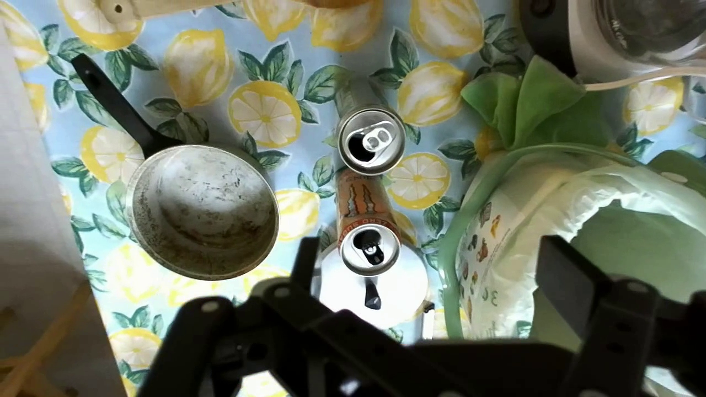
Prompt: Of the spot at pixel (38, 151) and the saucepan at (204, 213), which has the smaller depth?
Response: saucepan at (204, 213)

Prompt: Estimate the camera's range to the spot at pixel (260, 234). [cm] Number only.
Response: 50.8

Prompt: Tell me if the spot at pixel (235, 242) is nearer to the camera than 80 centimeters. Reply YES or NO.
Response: YES

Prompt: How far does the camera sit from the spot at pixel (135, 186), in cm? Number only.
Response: 42.2

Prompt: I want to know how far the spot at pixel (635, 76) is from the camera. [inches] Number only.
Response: 15.3

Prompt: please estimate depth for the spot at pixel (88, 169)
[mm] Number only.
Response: 469

